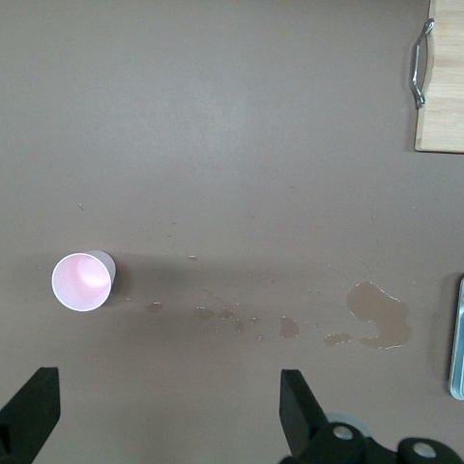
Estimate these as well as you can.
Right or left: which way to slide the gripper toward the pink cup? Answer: Left, that's it.
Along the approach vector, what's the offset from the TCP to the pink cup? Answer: That'd be 388 mm.
